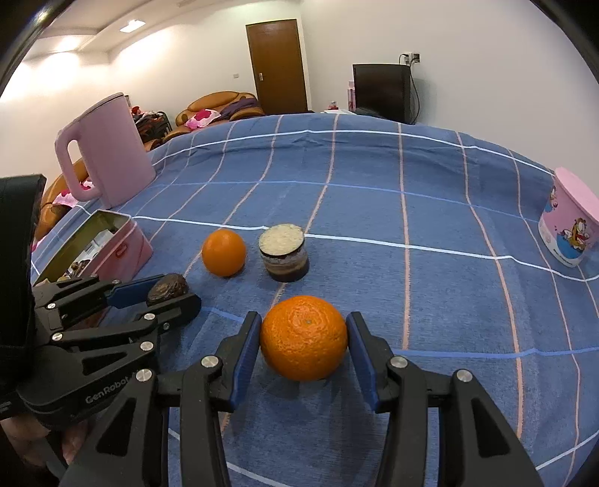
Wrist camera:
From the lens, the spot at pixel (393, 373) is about 2.7 in away.
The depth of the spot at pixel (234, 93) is 117.1 in.
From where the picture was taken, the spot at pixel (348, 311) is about 5.7 in away.
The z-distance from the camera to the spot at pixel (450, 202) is 8.6 in.
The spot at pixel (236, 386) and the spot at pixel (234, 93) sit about 164.0 in from each other.
